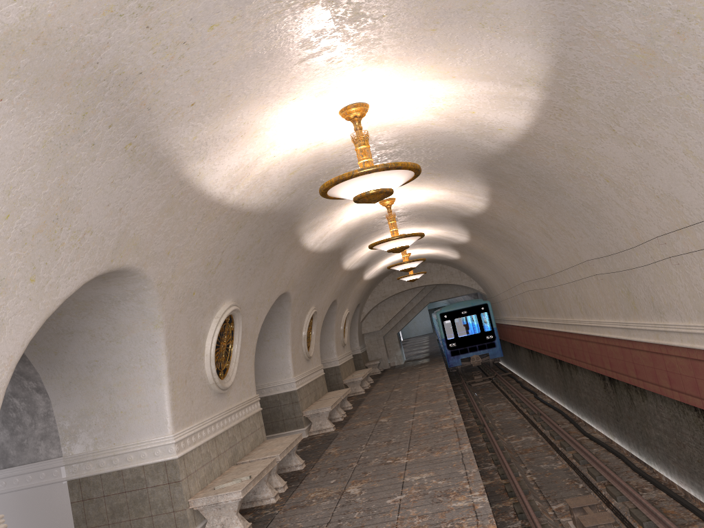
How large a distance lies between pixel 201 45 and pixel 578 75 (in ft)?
9.16

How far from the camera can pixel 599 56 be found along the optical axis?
425 cm

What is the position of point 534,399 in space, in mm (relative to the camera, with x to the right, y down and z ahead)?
(5062, 3766, 16908)

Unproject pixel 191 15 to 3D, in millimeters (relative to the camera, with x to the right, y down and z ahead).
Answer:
(-942, -1459, 3578)

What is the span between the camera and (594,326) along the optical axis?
1003 centimetres

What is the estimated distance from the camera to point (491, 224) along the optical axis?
1202cm

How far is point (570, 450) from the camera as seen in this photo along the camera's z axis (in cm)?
1094

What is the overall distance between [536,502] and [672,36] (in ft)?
22.9

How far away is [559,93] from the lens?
16.7ft

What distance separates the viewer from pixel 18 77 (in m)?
3.12

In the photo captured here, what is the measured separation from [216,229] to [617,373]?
6520mm

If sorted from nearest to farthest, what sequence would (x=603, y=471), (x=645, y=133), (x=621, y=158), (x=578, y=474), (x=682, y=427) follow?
(x=645, y=133)
(x=621, y=158)
(x=682, y=427)
(x=603, y=471)
(x=578, y=474)

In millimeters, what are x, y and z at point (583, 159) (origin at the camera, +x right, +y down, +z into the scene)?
(2351, -1058, 6196)

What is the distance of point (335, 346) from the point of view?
18.5 metres

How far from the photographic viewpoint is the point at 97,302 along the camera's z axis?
6044 mm

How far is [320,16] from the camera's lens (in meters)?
4.11

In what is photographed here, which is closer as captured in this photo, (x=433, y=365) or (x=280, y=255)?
(x=280, y=255)

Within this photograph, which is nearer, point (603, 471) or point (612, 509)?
point (612, 509)

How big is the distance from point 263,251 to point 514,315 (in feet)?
40.5

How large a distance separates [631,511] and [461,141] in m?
4.92

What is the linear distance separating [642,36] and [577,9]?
43cm

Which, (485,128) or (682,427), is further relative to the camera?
(682,427)

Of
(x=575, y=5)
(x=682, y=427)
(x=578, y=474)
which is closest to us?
(x=575, y=5)
